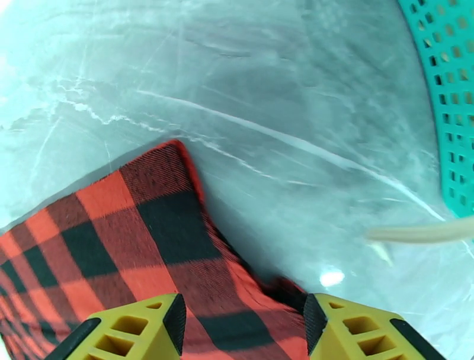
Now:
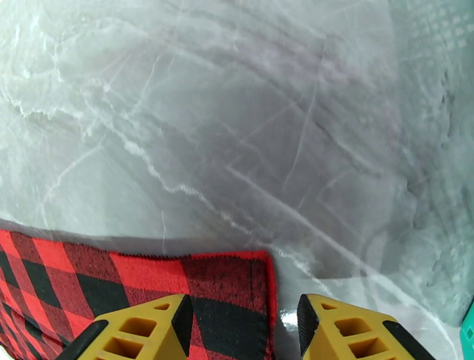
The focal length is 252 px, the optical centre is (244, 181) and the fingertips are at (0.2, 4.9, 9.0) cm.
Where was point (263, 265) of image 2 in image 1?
[176, 148]
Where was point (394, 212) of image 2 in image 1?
[275, 77]
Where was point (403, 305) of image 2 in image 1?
[339, 169]
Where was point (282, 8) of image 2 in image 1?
out of view
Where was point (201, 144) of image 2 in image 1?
[119, 84]
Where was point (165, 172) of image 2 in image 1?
[101, 112]
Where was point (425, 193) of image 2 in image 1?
[302, 56]
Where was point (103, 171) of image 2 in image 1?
[65, 133]
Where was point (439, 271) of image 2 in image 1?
[365, 125]
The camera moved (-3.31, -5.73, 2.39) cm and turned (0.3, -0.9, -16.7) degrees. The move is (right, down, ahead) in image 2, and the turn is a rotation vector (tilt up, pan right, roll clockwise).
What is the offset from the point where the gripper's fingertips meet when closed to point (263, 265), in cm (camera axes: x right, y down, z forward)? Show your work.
Match in image 1: (176, 148)
Lens distortion: small
Corrected for the turn = (176, 148) rotated by (-0.3, 0.9, 16.7) degrees = (192, 132)
Disparity in y = 132 - 265 = -133 px
Pixels from centre = 132 - 181 = -49 px
Depth = (focal length × move down - pixels from centre × move ahead) / disparity = (252 × (-5.73) - (-49) × 2.39) / (-133) = (-1443.96 - (-117.11)) / (-133) = -1326.85 / (-133) = 10.0 cm
Right of the camera ≈ 0.8 cm
Down from the camera ≈ 3.5 cm
From the fingertips = (right, down, depth) - fingertips = (0.8, 3.5, 10.0) - (0.2, 4.9, 9.0) = (0.6, -1.4, 1.0) cm
Between the fingers? maybe
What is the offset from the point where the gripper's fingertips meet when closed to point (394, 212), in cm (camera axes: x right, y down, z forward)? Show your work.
Match in image 1: (275, 77)
Lens distortion: too large to triangulate
Depth by eye ≈ 9.2 cm
Right of the camera ≈ 6.5 cm
Down from the camera ≈ 1.3 cm
From the fingertips = (right, down, depth) - fingertips = (6.5, 1.3, 9.2) - (0.2, 4.9, 9.0) = (6.3, -3.6, 0.2) cm
Between the fingers? no
